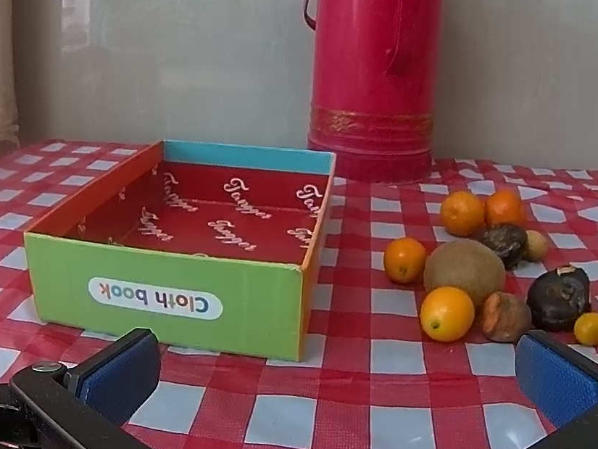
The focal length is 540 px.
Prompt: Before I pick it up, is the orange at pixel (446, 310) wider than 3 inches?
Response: no

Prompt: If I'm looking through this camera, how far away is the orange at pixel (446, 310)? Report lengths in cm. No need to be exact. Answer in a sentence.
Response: The distance from the camera to the orange at pixel (446, 310) is 28 centimeters.

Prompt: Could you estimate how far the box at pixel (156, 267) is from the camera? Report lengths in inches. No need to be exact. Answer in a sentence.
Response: The estimated depth of the box at pixel (156, 267) from the camera is 10 inches.

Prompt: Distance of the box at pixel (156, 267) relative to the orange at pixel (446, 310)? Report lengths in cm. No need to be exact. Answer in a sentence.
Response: Measured in 3D, the distance from the orange at pixel (446, 310) to the box at pixel (156, 267) is 15 centimeters.

